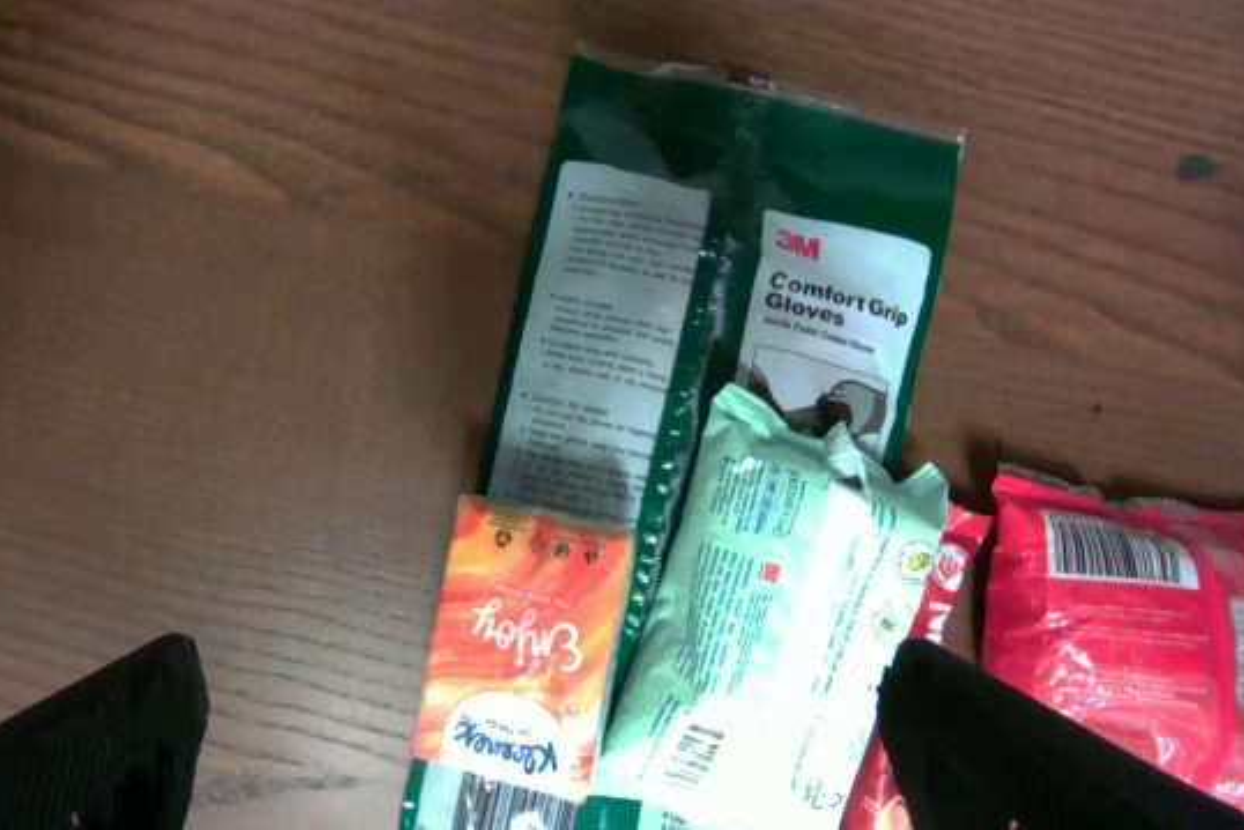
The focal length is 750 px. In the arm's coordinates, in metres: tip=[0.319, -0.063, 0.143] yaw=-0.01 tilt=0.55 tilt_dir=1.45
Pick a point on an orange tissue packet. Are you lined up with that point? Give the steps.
Orange tissue packet: pixel (519, 676)
Going straight down, the gripper lands at: (505, 575)
Error right in the picture ≈ 0.004 m
Error up in the picture ≈ -0.026 m
Picture right, in the arm's axes = (cos(yaw), sin(yaw)) = (cos(-0.01), sin(-0.01)) = (1.000, -0.010)
Picture up, in the arm's axes = (-sin(yaw), cos(yaw)) = (0.010, 1.000)
Move = error right × picture right + error up × picture up = 0.004 × (1.000, -0.010) + (-0.026) × (0.010, 1.000) = (0.004, -0.026) m
New position = tip + move = (0.319, -0.063) + (0.004, -0.026) = (0.323, -0.089) m
Distance to move = √(0.004² + (-0.026)²) = 0.026 m
Lined up (within 0.02 m)? 0.026 ≥ 0.02, so no
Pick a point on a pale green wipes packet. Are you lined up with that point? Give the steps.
Pale green wipes packet: pixel (805, 539)
Going straight down, the gripper lands at: (505, 575)
Error right in the picture ≈ 0.086 m
Error up in the picture ≈ 0.011 m
Picture right, in the arm's axes = (cos(yaw), sin(yaw)) = (cos(-0.01), sin(-0.01)) = (1.000, -0.010)
Picture up, in the arm's axes = (-sin(yaw), cos(yaw)) = (0.010, 1.000)
Move = error right × picture right + error up × picture up = 0.086 × (1.000, -0.010) + 0.011 × (0.010, 1.000) = (0.086, 0.010) m
New position = tip + move = (0.319, -0.063) + (0.086, 0.010) = (0.405, -0.053) m
Distance to move = √(0.086² + 0.010²) = 0.087 m
Lined up (within 0.02 m)? 0.087 ≥ 0.02, so no
